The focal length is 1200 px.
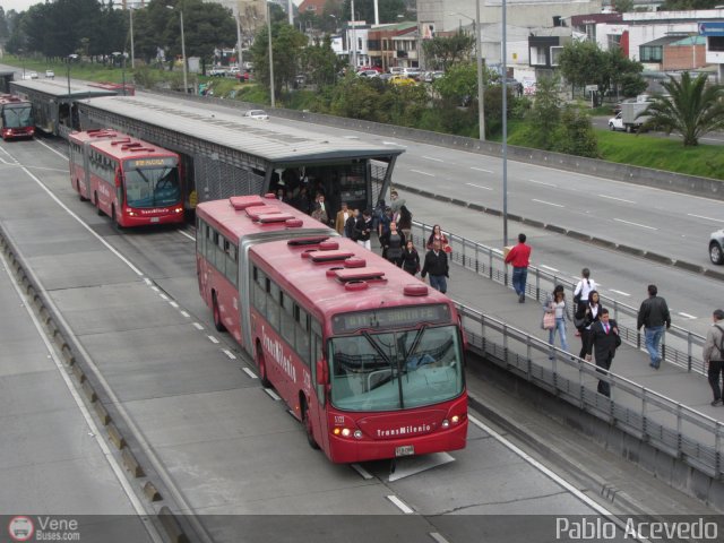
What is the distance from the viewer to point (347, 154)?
32.7 meters

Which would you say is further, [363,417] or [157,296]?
[157,296]

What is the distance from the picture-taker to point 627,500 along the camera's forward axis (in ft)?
50.7

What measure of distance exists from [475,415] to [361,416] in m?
3.92

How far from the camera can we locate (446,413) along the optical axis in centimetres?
1652

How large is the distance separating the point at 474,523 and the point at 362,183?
2020 centimetres

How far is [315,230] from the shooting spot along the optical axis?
22875 millimetres

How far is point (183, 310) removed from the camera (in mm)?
28500

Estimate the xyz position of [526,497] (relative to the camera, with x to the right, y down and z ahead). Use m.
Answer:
(2.16, 2.97, 15.84)

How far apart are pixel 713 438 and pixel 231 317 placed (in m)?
11.4

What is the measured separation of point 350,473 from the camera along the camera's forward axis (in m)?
16.9

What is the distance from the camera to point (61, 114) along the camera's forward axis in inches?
2869

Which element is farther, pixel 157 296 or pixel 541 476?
pixel 157 296

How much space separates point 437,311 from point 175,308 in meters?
13.4

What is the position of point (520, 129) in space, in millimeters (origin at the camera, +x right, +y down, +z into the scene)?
(9739, -8700, 73812)

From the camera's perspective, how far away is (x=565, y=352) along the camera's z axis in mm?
18750

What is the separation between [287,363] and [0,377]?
7113 millimetres

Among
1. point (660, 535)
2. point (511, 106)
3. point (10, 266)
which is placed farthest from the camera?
point (511, 106)

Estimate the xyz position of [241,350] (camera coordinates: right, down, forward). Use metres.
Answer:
(-2.43, 1.58, 24.27)

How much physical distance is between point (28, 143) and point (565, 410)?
6485 centimetres

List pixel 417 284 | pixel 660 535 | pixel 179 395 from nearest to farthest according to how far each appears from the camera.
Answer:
pixel 660 535 → pixel 417 284 → pixel 179 395

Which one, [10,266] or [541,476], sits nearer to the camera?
[541,476]

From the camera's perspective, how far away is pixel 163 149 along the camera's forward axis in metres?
41.6
